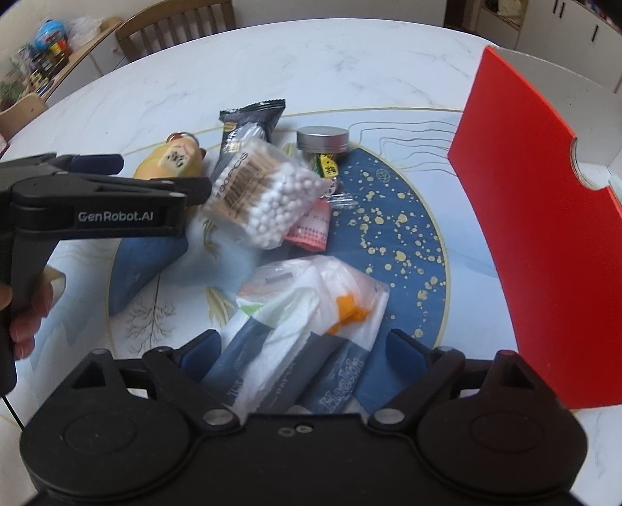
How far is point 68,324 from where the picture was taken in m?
0.182

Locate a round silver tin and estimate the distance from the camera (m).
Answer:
[323,140], 0.195 m

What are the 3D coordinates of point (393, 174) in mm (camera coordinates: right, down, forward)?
(69, -71, 211)

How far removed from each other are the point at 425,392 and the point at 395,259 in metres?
0.127

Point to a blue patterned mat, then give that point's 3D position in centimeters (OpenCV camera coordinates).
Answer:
[397, 234], at (6.2, -2.2, 18.9)

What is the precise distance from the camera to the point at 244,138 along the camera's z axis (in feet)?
0.626

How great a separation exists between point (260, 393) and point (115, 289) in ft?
0.525

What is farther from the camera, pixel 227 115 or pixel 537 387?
pixel 227 115

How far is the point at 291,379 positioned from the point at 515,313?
0.491ft

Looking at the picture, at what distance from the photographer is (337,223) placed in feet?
0.643

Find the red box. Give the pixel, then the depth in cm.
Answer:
[544, 234], 11.7 cm

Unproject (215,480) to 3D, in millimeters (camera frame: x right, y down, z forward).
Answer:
(-16, 38, 39)

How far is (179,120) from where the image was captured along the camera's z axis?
26.8cm

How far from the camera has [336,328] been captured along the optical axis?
0.125 meters

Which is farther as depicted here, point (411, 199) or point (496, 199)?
point (411, 199)

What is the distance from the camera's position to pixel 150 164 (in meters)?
0.174

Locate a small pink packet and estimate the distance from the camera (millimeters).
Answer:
(311, 230), 169 millimeters

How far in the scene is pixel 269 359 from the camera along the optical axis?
0.108m

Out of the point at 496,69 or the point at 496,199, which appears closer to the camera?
the point at 496,69

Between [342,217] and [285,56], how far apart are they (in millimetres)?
268

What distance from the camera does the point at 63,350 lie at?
172 mm
